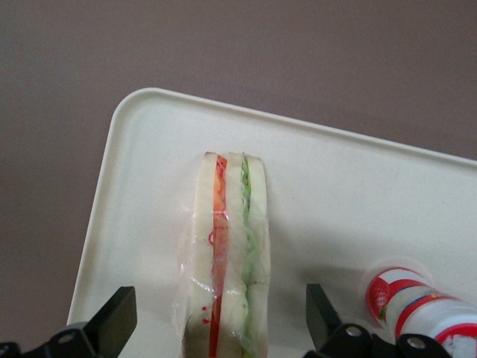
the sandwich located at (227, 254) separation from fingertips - 0.5 inches.
